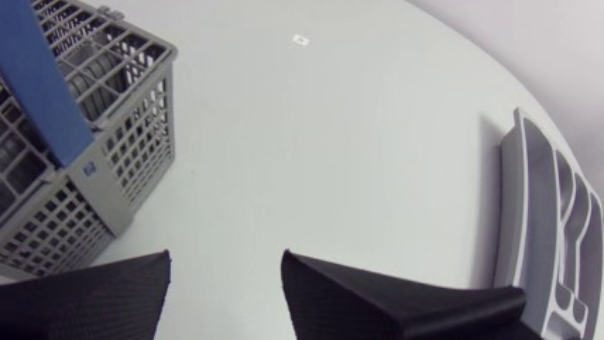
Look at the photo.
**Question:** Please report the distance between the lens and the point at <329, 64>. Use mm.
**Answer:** Around 355 mm.

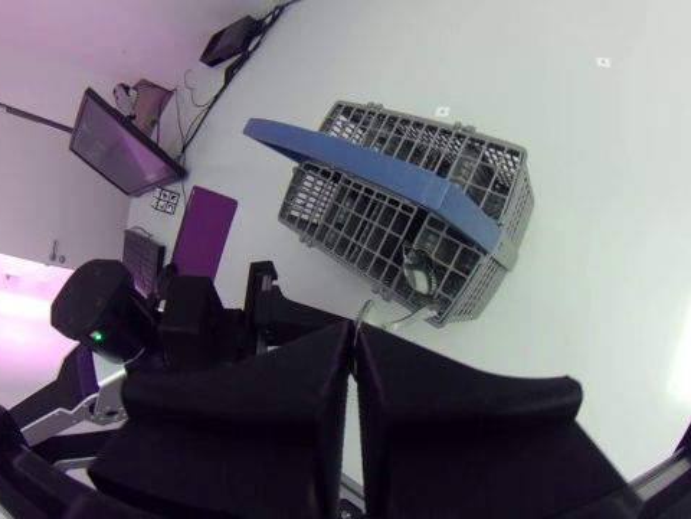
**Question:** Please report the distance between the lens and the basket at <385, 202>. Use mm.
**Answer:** Around 268 mm.

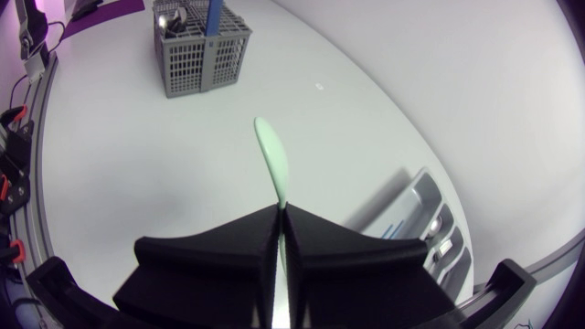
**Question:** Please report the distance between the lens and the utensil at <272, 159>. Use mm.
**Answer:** Around 95 mm.

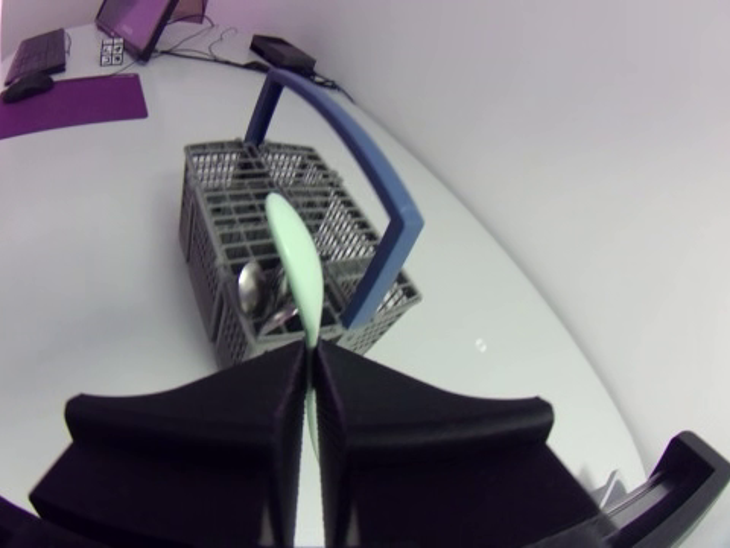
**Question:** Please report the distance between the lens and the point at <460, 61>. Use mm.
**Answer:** Around 641 mm.

